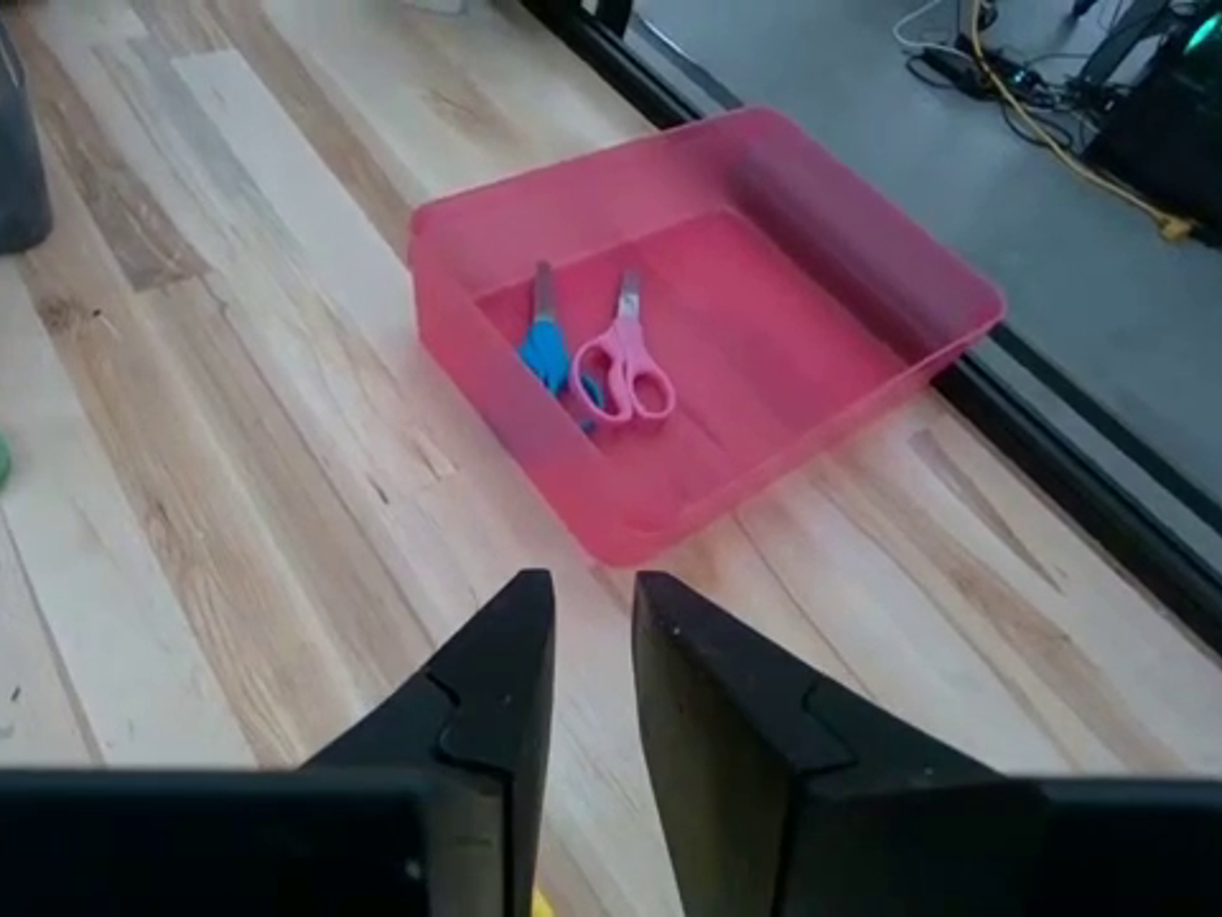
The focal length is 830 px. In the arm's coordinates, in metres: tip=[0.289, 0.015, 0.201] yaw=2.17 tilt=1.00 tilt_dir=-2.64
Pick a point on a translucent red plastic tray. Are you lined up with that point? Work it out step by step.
Translucent red plastic tray: pixel (813, 306)
Spot straight below the gripper: (449, 890)
Offset right in the image ~ 0.200 m
Offset up in the image ~ 0.316 m
Image right, in the arm's axes = (cos(yaw), sin(yaw)) = (cos(2.17), sin(2.17)) = (-0.564, 0.826)
Image up, in the arm's axes = (-sin(yaw), cos(yaw)) = (-0.826, -0.564)
Move = offset right * image right + offset up * image up = 0.200 * (-0.564, 0.826) + 0.316 * (-0.826, -0.564) = (-0.374, -0.013) m
Target = tip + move = (0.289, 0.015) + (-0.374, -0.013) = (-0.085, 0.002) m
Length of the move = sqrt((-0.374)**2 + (-0.013)**2) = 0.374 m
Lined up (within 0.02 m)? 0.374 >= 0.02, so no
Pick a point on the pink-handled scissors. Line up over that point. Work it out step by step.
Pink-handled scissors: pixel (614, 355)
Spot straight below the gripper: (449, 890)
Offset right in the image ~ 0.071 m
Offset up in the image ~ 0.246 m
Image right, in the arm's axes = (cos(yaw), sin(yaw)) = (cos(2.17), sin(2.17)) = (-0.564, 0.826)
Image up, in the arm's axes = (-sin(yaw), cos(yaw)) = (-0.826, -0.564)
Move = offset right * image right + offset up * image up = 0.071 * (-0.564, 0.826) + 0.246 * (-0.826, -0.564) = (-0.243, -0.080) m
Target = tip + move = (0.289, 0.015) + (-0.243, -0.080) = (0.046, -0.065) m
Length of the move = sqrt((-0.243)**2 + (-0.080)**2) = 0.256 m
Lined up before the move (within 0.02 m)? 0.256 >= 0.02, so no
